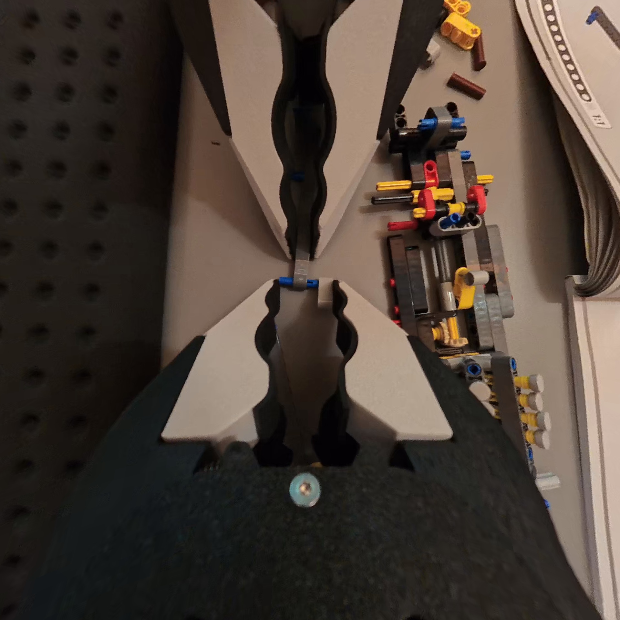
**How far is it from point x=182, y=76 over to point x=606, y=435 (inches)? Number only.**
12.9

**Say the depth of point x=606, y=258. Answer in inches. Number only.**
5.3

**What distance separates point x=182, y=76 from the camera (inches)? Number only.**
6.4

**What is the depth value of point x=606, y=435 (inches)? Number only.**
5.7

